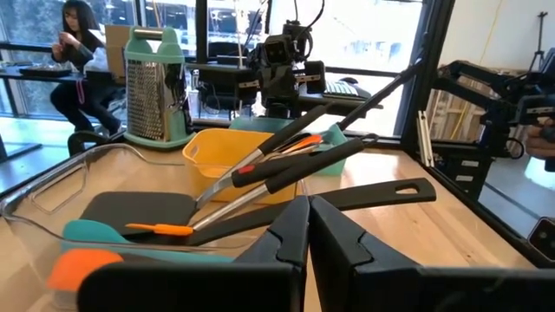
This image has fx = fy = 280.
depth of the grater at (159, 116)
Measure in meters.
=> 0.621 meters from the camera.
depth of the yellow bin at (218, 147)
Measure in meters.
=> 0.531 meters from the camera.
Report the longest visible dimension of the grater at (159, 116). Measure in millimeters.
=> Looks like 247 millimeters.
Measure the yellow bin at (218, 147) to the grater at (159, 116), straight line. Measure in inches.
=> It comes to 7.6 inches.
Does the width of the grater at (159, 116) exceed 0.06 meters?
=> Yes
